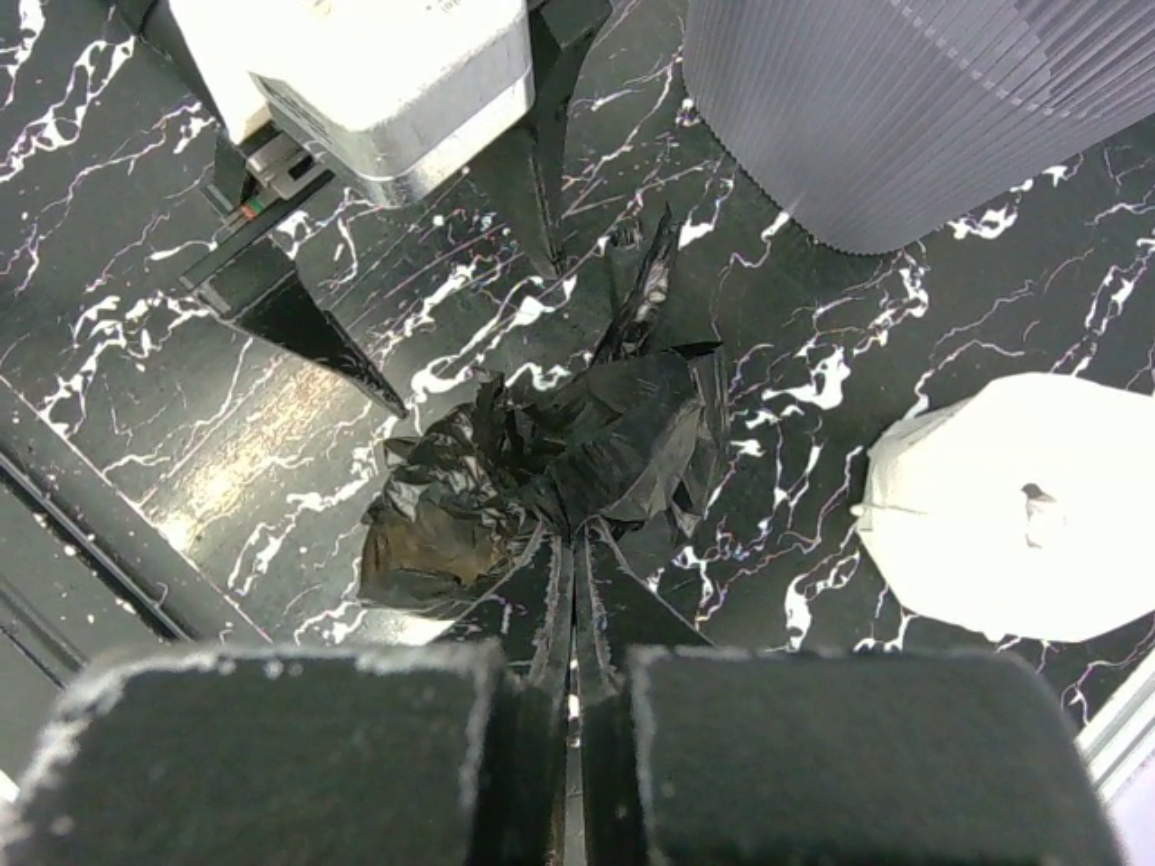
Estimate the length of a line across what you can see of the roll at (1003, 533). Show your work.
Physical size: about 12.9 cm
Opposite edges: (1003, 377), (1003, 635)
Size in the image = 635 - 377 = 258 px
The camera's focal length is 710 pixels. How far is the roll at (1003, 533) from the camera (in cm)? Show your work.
Depth = focal length * physical size / size in the image = 710 * 12.9 / 258 = 35.5 cm
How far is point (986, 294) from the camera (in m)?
0.441
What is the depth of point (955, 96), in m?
0.257
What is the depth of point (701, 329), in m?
0.438
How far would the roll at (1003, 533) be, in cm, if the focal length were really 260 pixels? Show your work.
Depth = focal length * physical size / size in the image = 260 * 12.9 / 258 = 13.0 cm
